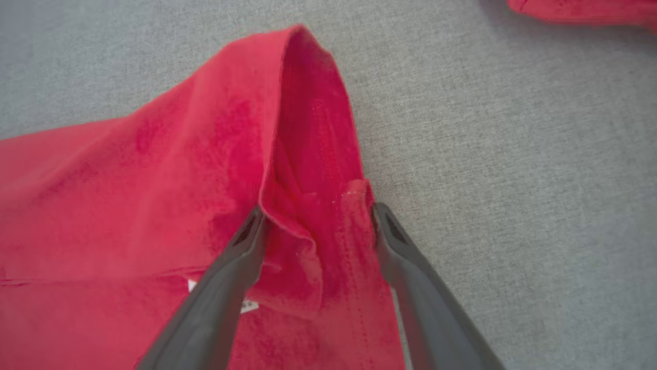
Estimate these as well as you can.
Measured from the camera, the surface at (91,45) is 14.9 centimeters away.
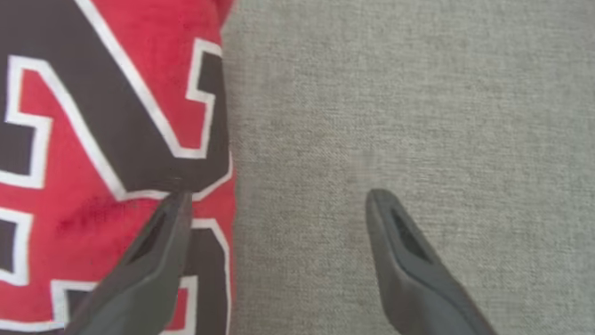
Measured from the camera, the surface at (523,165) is 15.8 centimeters away.
